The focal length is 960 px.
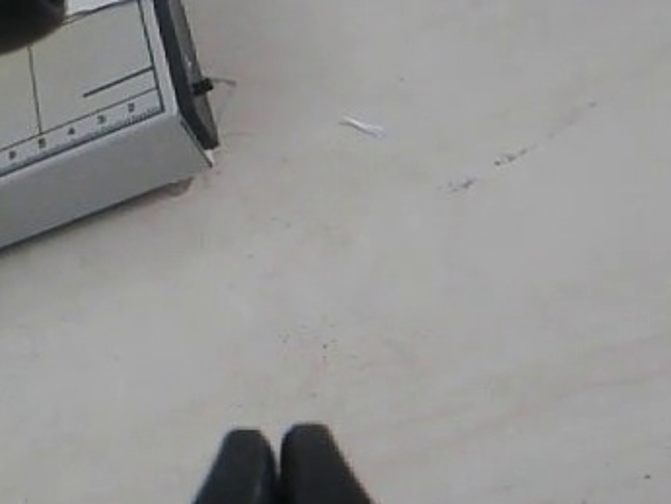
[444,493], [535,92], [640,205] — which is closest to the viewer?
[444,493]

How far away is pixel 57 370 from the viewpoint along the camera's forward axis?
0.977ft

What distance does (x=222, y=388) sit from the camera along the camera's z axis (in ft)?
0.922

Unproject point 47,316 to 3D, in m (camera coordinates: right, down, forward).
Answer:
(-0.094, 0.021, 0.308)

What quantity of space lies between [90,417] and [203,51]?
136 millimetres

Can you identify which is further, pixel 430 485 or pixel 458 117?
pixel 458 117

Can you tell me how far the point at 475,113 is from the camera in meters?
0.302

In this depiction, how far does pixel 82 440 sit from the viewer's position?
285 mm

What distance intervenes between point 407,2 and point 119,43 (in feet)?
0.323

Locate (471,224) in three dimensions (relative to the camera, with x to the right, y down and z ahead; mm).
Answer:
(40, -8, 285)

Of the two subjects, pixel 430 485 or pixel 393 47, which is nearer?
pixel 430 485

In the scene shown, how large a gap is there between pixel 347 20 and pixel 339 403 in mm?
137

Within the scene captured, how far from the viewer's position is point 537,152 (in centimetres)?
29.0

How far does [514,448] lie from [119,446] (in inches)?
4.47

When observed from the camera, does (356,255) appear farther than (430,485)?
Yes

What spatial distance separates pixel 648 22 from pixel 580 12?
2.1 cm

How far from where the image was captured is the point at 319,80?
12.68 inches

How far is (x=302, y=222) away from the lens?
0.300 m

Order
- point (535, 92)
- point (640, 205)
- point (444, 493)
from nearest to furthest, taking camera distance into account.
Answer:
1. point (444, 493)
2. point (640, 205)
3. point (535, 92)

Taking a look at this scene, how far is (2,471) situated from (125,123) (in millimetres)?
112

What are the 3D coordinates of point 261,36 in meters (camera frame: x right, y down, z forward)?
(-0.026, -0.076, 0.337)

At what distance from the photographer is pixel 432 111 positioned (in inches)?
12.04

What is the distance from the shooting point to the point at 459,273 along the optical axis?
0.279 meters
